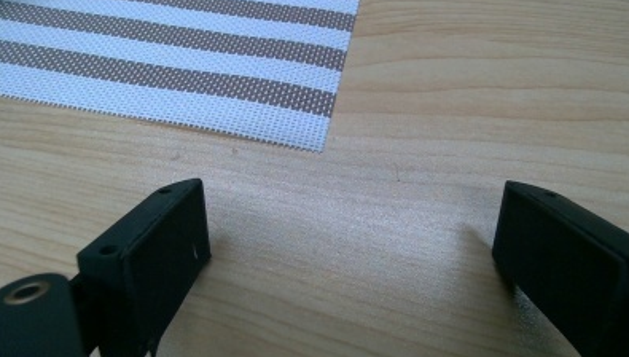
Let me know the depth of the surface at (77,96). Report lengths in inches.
5.1 in
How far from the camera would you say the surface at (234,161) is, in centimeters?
11.5 cm
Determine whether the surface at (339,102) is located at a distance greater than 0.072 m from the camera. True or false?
true
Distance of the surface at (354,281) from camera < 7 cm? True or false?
false
